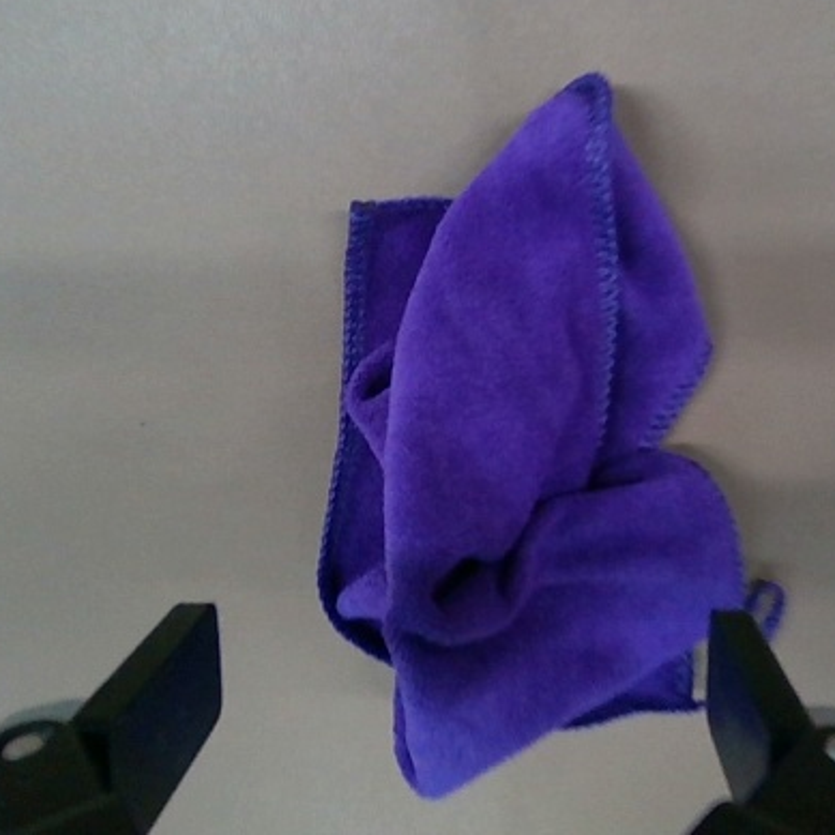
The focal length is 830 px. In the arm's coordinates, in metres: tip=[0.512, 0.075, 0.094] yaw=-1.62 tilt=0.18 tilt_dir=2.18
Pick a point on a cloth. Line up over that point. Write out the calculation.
Cloth: pixel (524, 554)
Going straight down, the gripper lands at: (502, 536)
Offset right in the image: about 0.004 m
Offset up in the image: about -0.012 m
Image right, in the arm's axes = (cos(yaw), sin(yaw)) = (cos(-1.62), sin(-1.62)) = (-0.049, -0.999)
Image up, in the arm's axes = (-sin(yaw), cos(yaw)) = (0.999, -0.049)
Move = offset right * image right + offset up * image up = 0.004 * (-0.049, -0.999) + (-0.012) * (0.999, -0.049) = (-0.012, -0.003) m
Goal = tip + move = (0.512, 0.075) + (-0.012, -0.003) = (0.500, 0.072) m
Length of the move = sqrt((-0.012)^2 + (-0.003)^2) = 0.012 m
Already lined up (within 0.02 m)? 0.012 < 0.02, so yes
